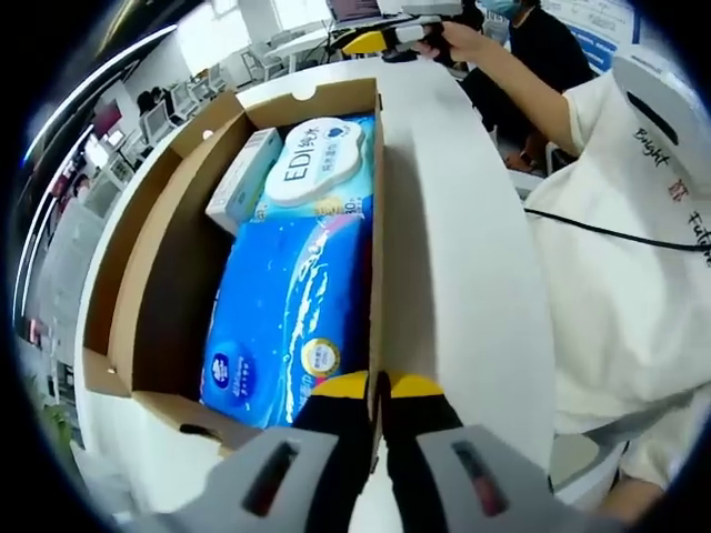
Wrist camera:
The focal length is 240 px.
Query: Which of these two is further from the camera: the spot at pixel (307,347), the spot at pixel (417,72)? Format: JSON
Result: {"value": "spot at pixel (417,72)"}
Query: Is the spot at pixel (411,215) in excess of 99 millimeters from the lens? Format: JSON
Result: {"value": true}
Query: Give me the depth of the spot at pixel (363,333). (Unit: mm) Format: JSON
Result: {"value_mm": 123}
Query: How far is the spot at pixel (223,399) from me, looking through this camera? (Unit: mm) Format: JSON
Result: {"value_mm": 99}
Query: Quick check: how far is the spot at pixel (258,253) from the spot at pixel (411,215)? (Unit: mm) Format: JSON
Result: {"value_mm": 137}
